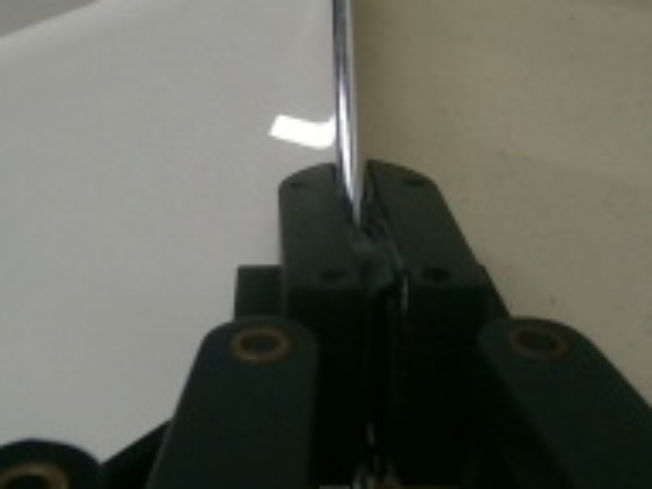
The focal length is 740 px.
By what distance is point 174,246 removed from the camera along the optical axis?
123mm

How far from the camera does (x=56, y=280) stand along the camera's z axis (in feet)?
0.458

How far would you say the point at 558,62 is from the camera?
114 millimetres

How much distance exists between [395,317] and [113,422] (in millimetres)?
60

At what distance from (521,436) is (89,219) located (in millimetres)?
101

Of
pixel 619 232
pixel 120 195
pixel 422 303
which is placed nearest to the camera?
pixel 422 303

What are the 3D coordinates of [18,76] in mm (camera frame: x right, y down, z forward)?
(-72, -40, 168)

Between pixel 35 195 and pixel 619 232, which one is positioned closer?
pixel 619 232

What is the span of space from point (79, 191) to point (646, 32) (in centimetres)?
10.6

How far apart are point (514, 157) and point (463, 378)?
0.049 meters

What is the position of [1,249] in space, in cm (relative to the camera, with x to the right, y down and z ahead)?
(-6.9, 0.1, 15.4)

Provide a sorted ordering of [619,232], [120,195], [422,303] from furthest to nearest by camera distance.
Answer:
1. [120,195]
2. [619,232]
3. [422,303]

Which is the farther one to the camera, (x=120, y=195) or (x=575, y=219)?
(x=120, y=195)

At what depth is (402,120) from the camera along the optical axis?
123 mm

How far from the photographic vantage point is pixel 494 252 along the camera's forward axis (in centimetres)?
11.2

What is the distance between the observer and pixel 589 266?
0.106 meters

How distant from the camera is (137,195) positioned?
0.442ft

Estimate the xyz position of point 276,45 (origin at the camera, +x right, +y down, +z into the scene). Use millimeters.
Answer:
(-9, -35, 126)

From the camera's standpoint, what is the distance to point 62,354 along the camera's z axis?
130 millimetres

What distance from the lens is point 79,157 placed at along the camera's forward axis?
0.150 metres

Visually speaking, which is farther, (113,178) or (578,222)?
(113,178)

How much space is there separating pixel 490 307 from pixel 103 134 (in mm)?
99

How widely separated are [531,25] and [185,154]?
0.063m
